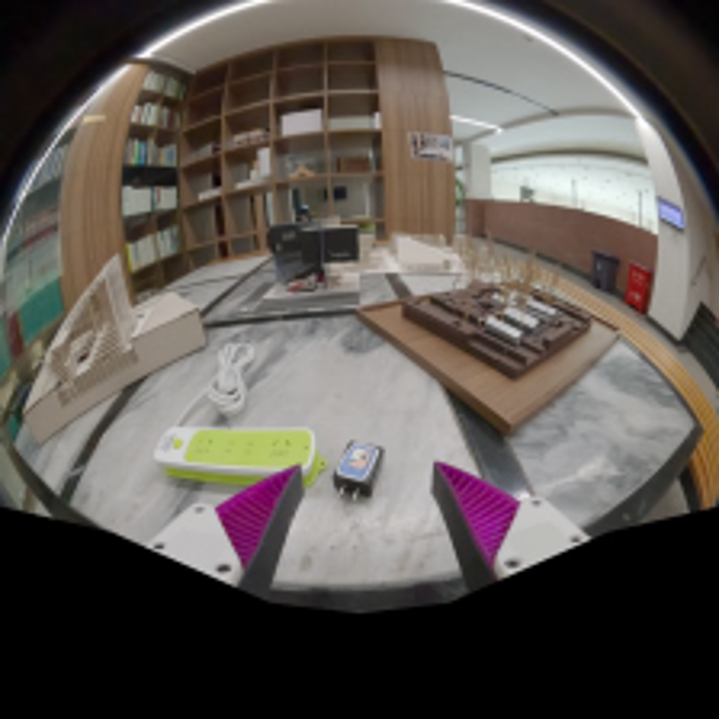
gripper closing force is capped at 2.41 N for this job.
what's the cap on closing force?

the closing force is capped at 2.41 N.

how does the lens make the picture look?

round and warped, like a fisheye

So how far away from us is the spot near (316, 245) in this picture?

~70.4 cm

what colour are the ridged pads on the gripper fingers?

the ridged pads are bright purple-magenta.

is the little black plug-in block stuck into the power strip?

no, it's lying beside it

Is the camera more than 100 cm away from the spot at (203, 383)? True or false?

false

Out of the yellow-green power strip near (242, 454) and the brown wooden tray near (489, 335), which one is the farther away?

the brown wooden tray

